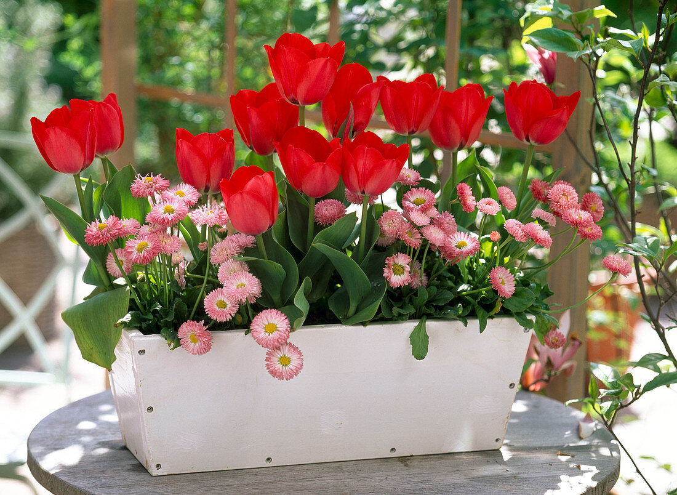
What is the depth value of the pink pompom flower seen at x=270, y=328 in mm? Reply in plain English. Relative to the camera, the pink pompom flower seen at x=270, y=328 sits at a depth of 898 mm.
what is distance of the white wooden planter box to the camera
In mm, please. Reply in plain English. By my estimate, the white wooden planter box is 1005 mm from the camera.
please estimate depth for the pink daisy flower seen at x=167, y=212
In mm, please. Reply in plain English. The range from the camera to the pink daisy flower seen at x=167, y=212 is 933 mm.
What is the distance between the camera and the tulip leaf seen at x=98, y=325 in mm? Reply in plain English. The range from the camera to the tulip leaf seen at x=98, y=325 is 971 mm.
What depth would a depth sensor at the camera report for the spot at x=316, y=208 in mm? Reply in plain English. The spot at x=316, y=208 is at a depth of 991 mm.
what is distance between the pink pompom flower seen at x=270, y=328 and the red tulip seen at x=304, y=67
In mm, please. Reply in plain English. distance from the pink pompom flower seen at x=270, y=328 to the red tulip seen at x=304, y=67 is roughly 253 mm
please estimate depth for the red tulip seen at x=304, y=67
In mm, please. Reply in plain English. In camera coordinates, the red tulip seen at x=304, y=67 has a depth of 938 mm.
